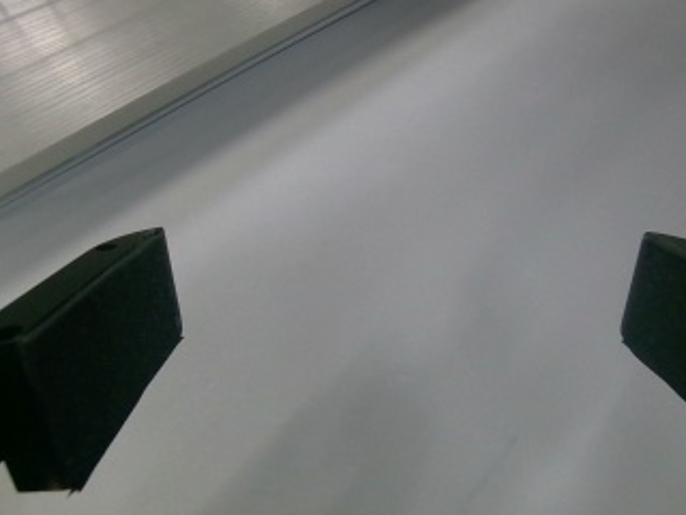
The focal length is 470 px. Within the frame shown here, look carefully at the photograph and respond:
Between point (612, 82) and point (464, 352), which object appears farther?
point (612, 82)

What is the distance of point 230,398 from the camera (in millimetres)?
147

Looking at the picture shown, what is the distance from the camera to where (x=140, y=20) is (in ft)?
0.831

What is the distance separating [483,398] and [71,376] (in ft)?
0.367

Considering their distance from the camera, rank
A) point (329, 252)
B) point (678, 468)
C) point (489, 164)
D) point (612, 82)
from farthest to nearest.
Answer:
1. point (612, 82)
2. point (489, 164)
3. point (329, 252)
4. point (678, 468)

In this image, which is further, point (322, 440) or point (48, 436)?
point (322, 440)

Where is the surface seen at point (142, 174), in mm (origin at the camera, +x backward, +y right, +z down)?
(-207, -87, -36)

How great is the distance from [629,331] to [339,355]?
0.087m

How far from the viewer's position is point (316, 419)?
14.1 centimetres

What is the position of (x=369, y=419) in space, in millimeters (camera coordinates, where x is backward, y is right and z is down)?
(-139, 8, 49)

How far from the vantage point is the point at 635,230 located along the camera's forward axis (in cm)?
17.2

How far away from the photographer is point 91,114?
20.9 cm

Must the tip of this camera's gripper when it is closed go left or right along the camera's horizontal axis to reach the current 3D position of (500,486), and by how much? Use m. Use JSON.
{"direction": "right", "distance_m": 0.028}

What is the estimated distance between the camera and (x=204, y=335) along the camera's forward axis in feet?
0.525

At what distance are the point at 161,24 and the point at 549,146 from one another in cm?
20.6

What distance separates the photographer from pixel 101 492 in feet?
0.439

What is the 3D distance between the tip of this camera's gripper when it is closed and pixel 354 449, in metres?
0.060

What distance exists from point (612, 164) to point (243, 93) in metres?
0.176

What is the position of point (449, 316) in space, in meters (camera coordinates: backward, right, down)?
(-0.157, 0.036, 0.020)

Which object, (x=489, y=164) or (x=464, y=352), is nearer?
(x=464, y=352)

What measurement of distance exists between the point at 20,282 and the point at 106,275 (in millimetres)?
130

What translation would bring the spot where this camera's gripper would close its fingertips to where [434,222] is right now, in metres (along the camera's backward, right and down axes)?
(-0.070, 0.020, -0.016)

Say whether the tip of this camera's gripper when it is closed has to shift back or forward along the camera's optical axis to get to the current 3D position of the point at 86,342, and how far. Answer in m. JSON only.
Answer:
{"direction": "back", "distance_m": 0.039}

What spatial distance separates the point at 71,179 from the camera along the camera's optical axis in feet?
0.683

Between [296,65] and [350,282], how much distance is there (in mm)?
138

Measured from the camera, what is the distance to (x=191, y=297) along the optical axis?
6.66 inches

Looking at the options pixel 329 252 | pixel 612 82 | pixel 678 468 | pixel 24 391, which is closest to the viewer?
pixel 24 391
